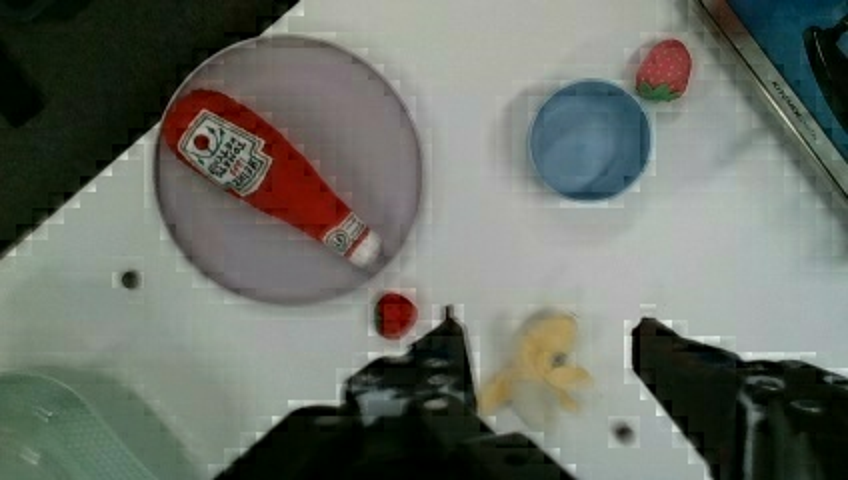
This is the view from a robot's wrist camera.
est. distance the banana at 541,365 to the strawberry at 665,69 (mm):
299
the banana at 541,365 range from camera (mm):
595
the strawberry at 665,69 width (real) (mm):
47
